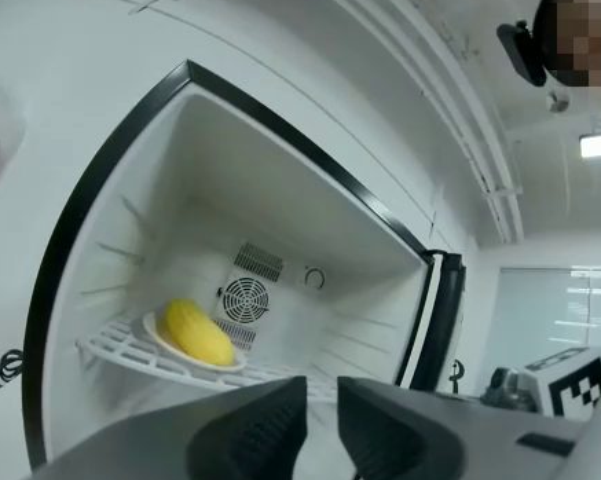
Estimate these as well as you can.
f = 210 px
point (183, 301) minus point (209, 326) depth - 4.0 cm
point (377, 106) minus point (227, 282) depth - 99.4 cm
point (296, 251) minus point (244, 350) depth - 7.2 cm
range to point (462, 216) - 185.2 cm
direct distance point (244, 350)–point (377, 106) - 167.3 cm
dist point (227, 282) to point (296, 251) - 14.7 cm
